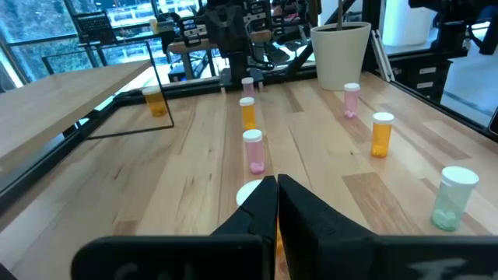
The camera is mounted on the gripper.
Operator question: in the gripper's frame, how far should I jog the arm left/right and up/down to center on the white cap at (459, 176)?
Right by 17.6 cm, down by 4.9 cm
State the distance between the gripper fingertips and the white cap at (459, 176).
Approximately 21.0 cm
